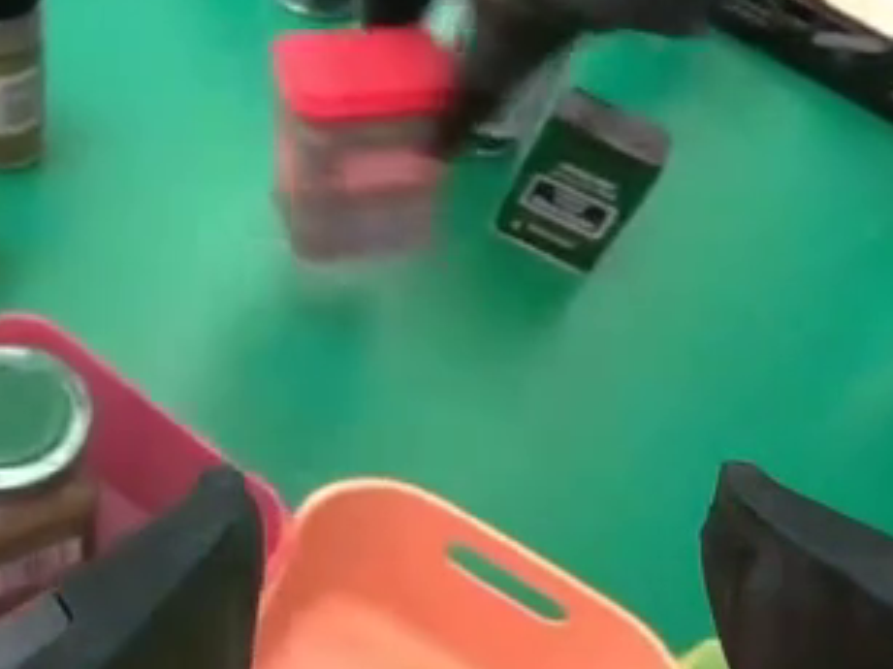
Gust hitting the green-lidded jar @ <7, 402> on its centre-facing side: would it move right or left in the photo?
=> Left
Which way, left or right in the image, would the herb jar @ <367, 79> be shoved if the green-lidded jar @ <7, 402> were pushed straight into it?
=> Right
